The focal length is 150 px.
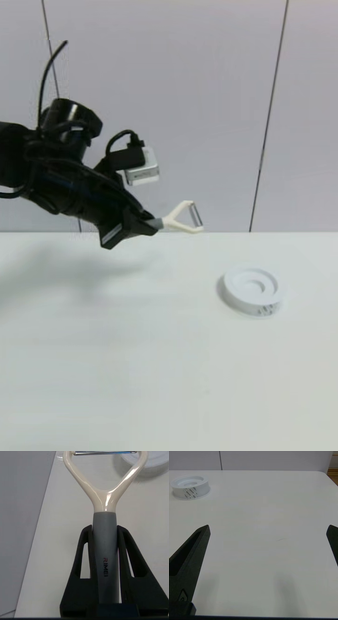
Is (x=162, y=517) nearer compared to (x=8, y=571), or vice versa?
(x=162, y=517)

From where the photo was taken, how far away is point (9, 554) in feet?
0.98

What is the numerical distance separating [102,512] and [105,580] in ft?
0.16

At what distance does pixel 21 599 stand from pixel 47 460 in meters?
0.31

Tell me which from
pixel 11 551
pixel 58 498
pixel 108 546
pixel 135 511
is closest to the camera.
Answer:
pixel 108 546

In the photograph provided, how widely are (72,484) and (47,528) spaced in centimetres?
10.8

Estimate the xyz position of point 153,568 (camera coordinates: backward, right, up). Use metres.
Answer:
(-0.238, 0.113, -0.054)

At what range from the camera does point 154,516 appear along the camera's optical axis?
24.9 cm

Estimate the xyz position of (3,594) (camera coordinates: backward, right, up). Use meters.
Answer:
(-0.301, -0.156, -0.115)

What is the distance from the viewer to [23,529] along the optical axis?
319 mm

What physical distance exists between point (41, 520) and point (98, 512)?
0.840 feet

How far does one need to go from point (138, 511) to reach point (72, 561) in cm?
15.6

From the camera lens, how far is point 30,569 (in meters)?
0.34

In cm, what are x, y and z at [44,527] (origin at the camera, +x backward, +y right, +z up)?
(-33.8, -8.6, 1.7)

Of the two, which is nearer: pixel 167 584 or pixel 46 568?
pixel 167 584

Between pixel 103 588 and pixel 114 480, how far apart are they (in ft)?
0.79

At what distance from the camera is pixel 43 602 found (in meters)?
0.31

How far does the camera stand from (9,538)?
0.954 feet

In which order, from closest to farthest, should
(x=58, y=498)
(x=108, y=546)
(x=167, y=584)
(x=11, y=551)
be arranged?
(x=108, y=546) < (x=167, y=584) < (x=11, y=551) < (x=58, y=498)

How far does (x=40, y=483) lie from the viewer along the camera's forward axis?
1.116 ft

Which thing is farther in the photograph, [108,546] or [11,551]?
[11,551]

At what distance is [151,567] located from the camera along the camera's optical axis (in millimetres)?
240

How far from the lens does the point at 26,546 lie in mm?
333
